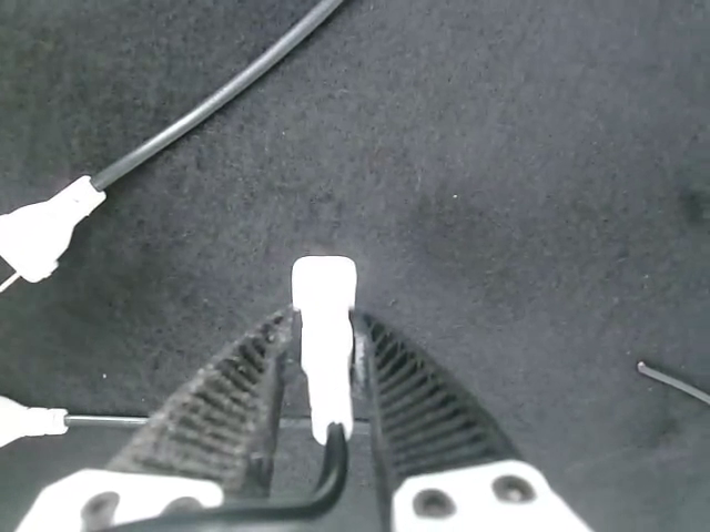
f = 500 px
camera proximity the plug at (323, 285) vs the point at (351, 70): the plug at (323, 285)
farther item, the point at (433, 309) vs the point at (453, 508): the point at (433, 309)
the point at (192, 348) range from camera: 0.190 m
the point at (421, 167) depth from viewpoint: 0.172 m
